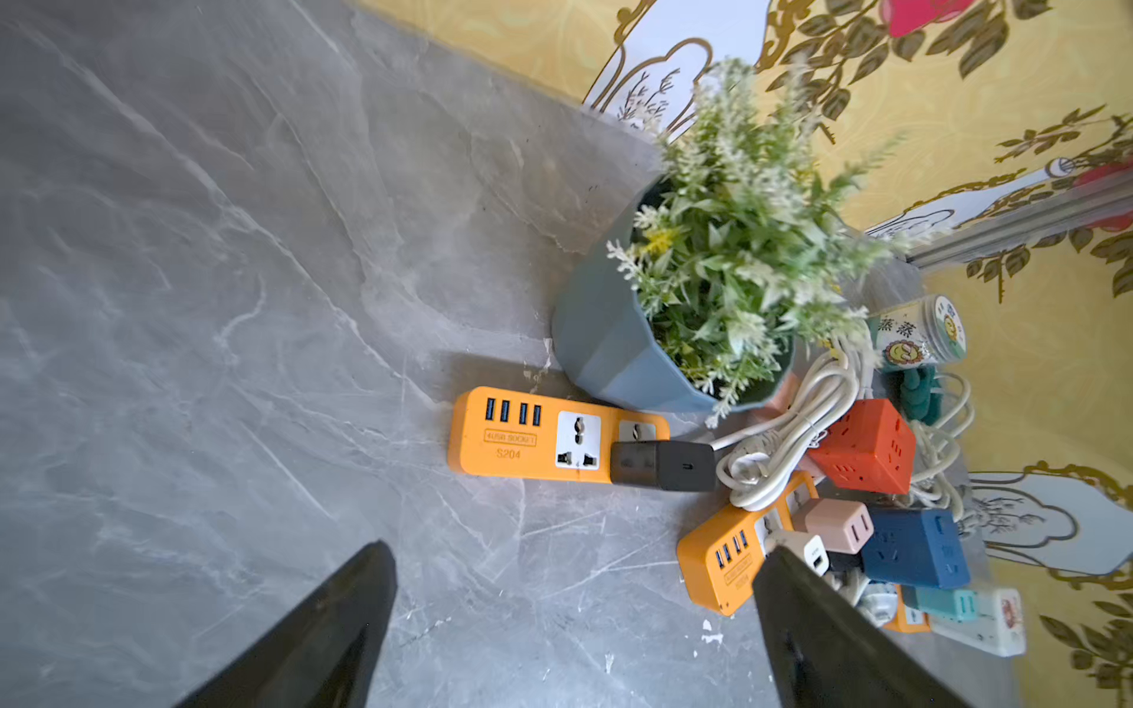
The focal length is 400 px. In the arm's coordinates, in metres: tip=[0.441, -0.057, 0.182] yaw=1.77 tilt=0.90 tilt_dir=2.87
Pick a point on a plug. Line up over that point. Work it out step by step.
Plug: pixel (674, 465)
Spot straight below the gripper: (430, 512)
Error right in the picture ≈ 0.125 m
Error up in the picture ≈ 0.025 m
Picture right, in the arm's axes = (cos(yaw), sin(yaw)) = (cos(1.77), sin(1.77)) = (-0.198, 0.980)
Picture up, in the arm's axes = (-sin(yaw), cos(yaw)) = (-0.980, -0.198)
Move = error right × picture right + error up × picture up = 0.125 × (-0.198, 0.980) + 0.025 × (-0.980, -0.198) = (-0.049, 0.118) m
Target = tip + move = (0.441, -0.057) + (-0.049, 0.118) = (0.392, 0.061) m
Distance to move = √((-0.049)² + 0.118²) = 0.128 m
Lined up to begin with (within 0.02 m)? 0.128 ≥ 0.02, so no
